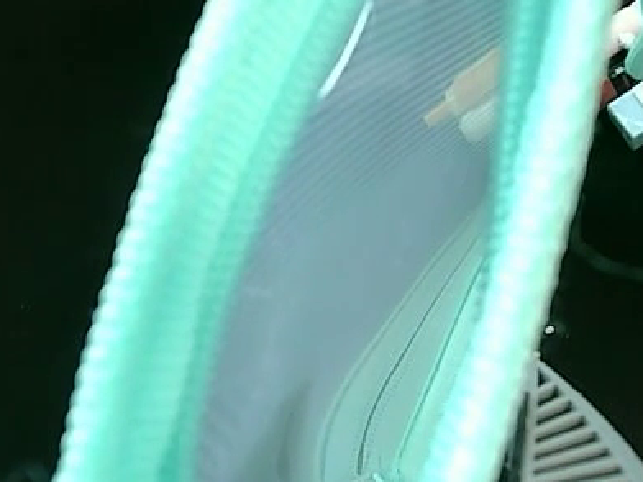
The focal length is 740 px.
Query: From where the camera sits, does the spot at (x=627, y=413) lie nearer than the spot at (x=105, y=56)?
(A) Yes (B) No
Result: (A) Yes
Query: If I'm looking through this camera, how far away is the spot at (x=81, y=256)?
(A) 9.0cm (B) 14.2cm (C) 22.4cm (D) 35.3cm
Result: (D) 35.3cm
Query: Depth check: is the spot at (x=592, y=225) in front of the spot at (x=64, y=69) from the camera's point of view?
(A) No (B) Yes
Result: (B) Yes
Query: Find the depth of the spot at (x=4, y=418).
(A) 36.0cm (B) 23.8cm (C) 15.8cm (D) 54.4cm
Result: (A) 36.0cm
Query: Estimate how far from the lens the spot at (x=28, y=10) is.
(A) 74.2cm (B) 142.9cm (C) 20.0cm (D) 38.6cm
Result: (D) 38.6cm
Query: Estimate the real-world distance between the spot at (x=81, y=256) and the spot at (x=64, y=69).
(A) 9.4cm (B) 14.8cm
Result: (A) 9.4cm
